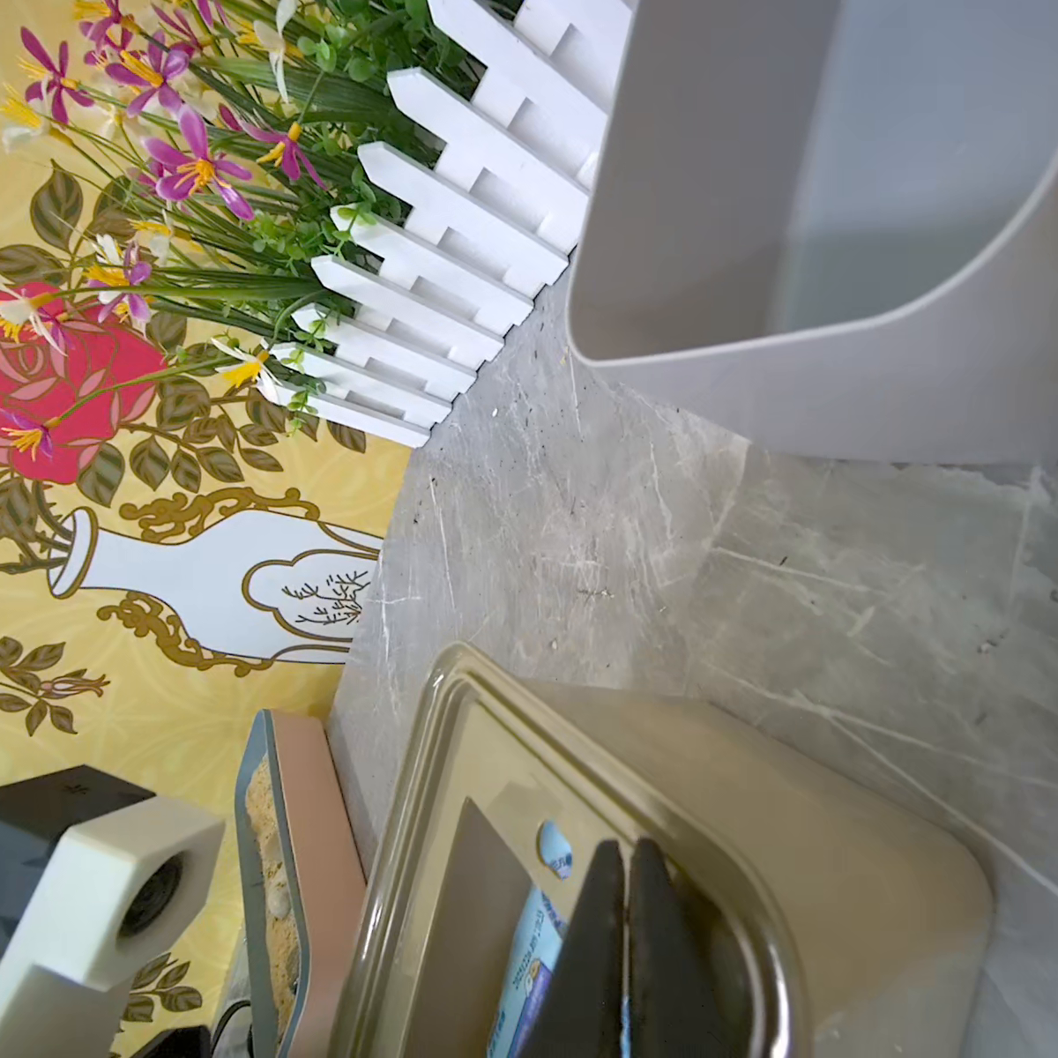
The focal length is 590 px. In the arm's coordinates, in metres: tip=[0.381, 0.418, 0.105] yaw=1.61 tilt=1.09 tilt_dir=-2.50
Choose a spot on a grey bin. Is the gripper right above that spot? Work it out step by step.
Grey bin: pixel (947, 152)
Where the gripper would land: (893, 833)
Gap right in the picture ≈ 0.047 m
Gap up in the picture ≈ 0.182 m
Picture right, in the arm's axes = (cos(yaw), sin(yaw)) = (cos(1.61), sin(1.61)) = (-0.039, 0.999)
Picture up, in the arm's axes = (-sin(yaw), cos(yaw)) = (-0.999, -0.039)
Move = gap right * picture right + gap up * picture up = 0.047 * (-0.039, 0.999) + 0.182 * (-0.999, -0.039) = (-0.184, 0.040) m
New position = tip + move = (0.381, 0.418) + (-0.184, 0.040) = (0.197, 0.458) m
Length of the move = sqrt((-0.184)^2 + 0.040^2) = 0.188 m
Lined up (within 0.02 m)? 0.188 >= 0.02, so no
